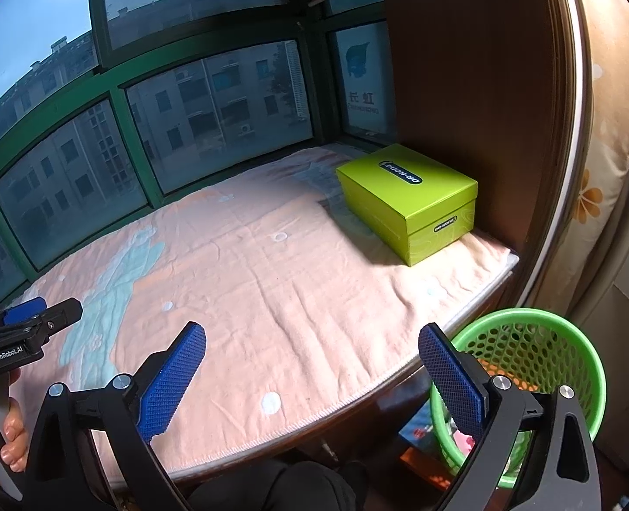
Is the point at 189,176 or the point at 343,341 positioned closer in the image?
the point at 343,341

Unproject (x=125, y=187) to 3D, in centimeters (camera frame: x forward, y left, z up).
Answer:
(66.9, 59.0, 20.9)

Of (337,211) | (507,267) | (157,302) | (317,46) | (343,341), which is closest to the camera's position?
(343,341)

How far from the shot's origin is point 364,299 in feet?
1.10

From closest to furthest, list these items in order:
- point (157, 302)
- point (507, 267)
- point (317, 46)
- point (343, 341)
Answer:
point (343, 341), point (507, 267), point (157, 302), point (317, 46)

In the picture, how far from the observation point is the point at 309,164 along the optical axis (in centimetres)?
73.9

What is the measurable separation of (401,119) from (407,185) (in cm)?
17.5

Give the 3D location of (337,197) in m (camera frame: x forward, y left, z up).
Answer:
(0.558, -0.048, 0.122)

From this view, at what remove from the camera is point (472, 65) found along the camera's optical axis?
9.96 inches

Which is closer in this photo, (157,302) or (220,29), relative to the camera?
(157,302)

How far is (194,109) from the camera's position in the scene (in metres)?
0.66

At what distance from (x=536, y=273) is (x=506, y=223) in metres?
0.47

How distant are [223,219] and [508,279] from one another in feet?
1.89

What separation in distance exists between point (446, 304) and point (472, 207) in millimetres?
156

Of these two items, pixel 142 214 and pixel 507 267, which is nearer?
pixel 507 267

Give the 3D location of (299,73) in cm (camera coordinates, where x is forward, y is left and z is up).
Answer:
(74.7, 4.9, 60.5)

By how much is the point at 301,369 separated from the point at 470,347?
0.834 ft

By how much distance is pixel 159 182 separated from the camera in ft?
2.38

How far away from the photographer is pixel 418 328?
0.28 m

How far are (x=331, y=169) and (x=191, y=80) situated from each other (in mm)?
502

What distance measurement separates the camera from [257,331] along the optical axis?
327mm

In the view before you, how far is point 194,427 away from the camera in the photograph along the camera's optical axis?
0.755 feet

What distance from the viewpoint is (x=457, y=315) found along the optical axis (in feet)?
0.95
